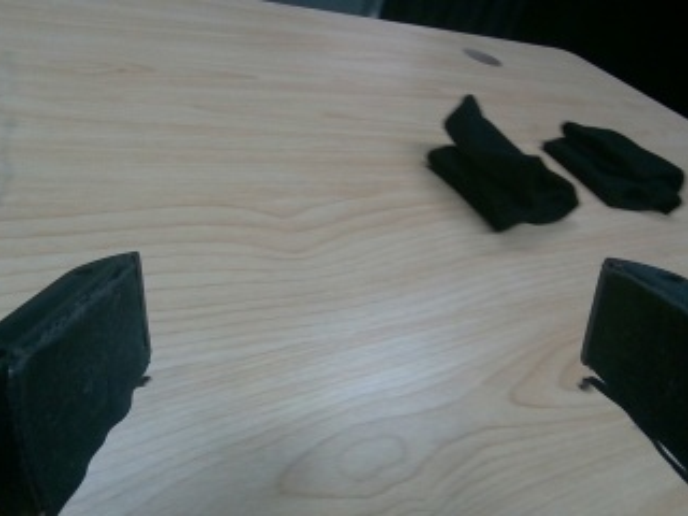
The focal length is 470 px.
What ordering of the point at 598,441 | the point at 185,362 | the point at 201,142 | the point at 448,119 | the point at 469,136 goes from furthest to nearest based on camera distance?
the point at 448,119 > the point at 469,136 > the point at 201,142 > the point at 598,441 > the point at 185,362

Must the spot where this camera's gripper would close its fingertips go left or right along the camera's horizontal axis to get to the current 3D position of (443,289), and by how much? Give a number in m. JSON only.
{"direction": "right", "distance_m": 0.042}

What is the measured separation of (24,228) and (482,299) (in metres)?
0.20

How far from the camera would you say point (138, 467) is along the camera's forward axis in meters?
0.13

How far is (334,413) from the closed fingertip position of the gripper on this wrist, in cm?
6.2

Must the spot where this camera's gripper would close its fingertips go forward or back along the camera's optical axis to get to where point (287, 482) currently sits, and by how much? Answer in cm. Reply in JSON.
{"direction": "forward", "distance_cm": 2.1}

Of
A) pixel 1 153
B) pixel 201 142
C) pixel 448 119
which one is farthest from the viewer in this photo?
pixel 448 119

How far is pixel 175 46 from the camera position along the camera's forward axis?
34.3 centimetres

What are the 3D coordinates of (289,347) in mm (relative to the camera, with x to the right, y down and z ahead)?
(-20, 33, 171)

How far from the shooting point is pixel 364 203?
25.6cm

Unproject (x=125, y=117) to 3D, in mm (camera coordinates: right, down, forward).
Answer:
(-121, -78, 253)

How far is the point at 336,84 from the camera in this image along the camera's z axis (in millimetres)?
373

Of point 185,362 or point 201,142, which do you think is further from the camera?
point 201,142

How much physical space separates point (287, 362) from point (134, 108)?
0.19m

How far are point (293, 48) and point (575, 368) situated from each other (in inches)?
13.36

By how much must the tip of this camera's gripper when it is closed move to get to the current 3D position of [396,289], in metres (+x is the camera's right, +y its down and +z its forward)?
(0.019, 0.007, 0.098)

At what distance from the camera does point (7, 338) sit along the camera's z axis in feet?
0.19

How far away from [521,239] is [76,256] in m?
0.23

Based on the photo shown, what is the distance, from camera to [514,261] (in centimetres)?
25.6

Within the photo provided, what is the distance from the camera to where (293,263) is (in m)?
0.20

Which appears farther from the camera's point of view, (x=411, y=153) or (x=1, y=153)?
(x=411, y=153)

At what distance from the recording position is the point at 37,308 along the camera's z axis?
0.217 ft

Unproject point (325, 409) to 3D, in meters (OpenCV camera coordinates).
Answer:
(-0.006, 0.051, 0.156)

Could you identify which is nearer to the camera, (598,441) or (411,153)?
(598,441)

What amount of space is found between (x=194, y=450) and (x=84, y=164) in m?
0.15

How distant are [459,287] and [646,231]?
0.19 m

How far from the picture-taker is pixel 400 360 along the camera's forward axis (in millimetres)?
182
